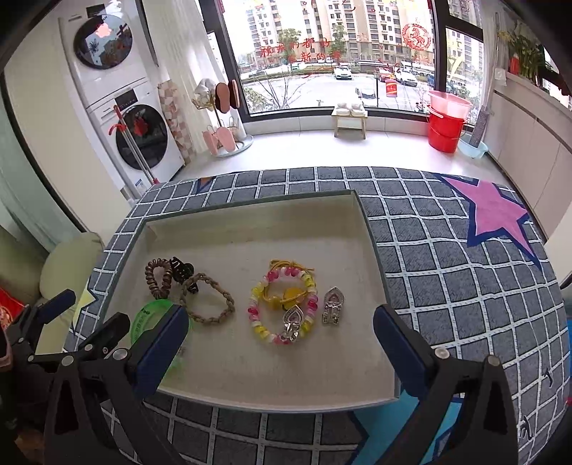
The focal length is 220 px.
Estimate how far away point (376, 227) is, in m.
0.236
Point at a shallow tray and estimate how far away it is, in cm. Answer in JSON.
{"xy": [336, 368], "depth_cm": 15.1}
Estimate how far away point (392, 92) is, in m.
1.315
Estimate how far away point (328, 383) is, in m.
0.145
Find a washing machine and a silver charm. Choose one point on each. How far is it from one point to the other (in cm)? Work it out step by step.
Washing machine: pixel (138, 102), depth ≈ 104.9 cm
Silver charm: pixel (334, 297), depth ≈ 18.4 cm
Offset in the image plane ≈ 145.7 cm
Depth offset = 104.9 − 18.4 = 86.5 cm
Distance = √(offset in the image plane² + depth offset²) = √(145.7² + 86.5²) = 169.4 cm
